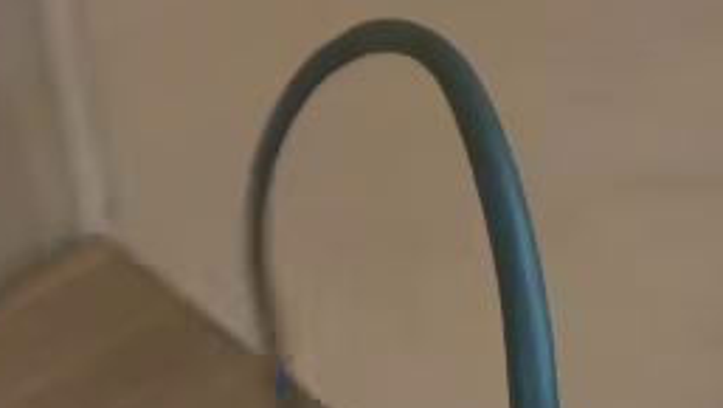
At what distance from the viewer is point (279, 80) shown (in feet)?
1.479

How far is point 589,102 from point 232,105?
227 millimetres

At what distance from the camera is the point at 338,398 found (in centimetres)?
60.1

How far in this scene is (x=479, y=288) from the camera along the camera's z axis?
1.434 feet

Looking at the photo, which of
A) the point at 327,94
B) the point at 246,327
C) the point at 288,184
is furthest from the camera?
the point at 246,327

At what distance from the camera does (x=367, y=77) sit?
1.334 feet

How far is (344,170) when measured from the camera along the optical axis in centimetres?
45.7

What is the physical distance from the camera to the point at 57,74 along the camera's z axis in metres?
0.607

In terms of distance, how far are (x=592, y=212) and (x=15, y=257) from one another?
46.9 cm

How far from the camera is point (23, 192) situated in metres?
0.661

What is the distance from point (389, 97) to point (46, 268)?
1.271 feet

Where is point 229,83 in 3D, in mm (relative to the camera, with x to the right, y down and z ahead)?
(-65, -63, 484)

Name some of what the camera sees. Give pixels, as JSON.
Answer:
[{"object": "dark cable", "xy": [488, 198]}]

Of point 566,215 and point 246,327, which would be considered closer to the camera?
point 566,215

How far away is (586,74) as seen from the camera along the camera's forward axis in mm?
318

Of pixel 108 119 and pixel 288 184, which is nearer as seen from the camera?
pixel 288 184

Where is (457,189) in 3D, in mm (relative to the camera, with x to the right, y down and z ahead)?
(44, -6, 408)

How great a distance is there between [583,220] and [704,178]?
0.063 metres
